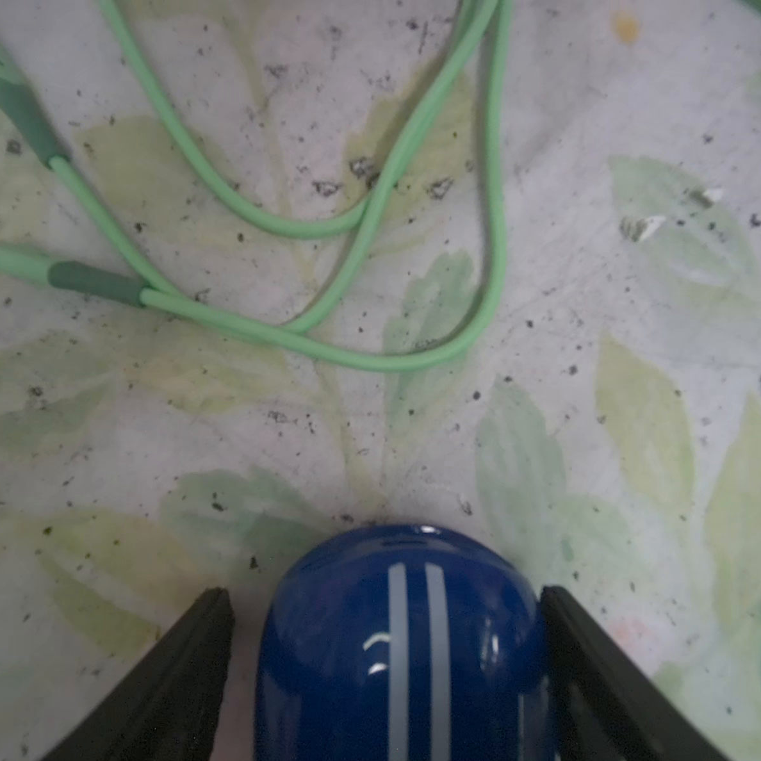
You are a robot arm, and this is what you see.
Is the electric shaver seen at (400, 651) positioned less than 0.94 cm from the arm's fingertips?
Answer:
no
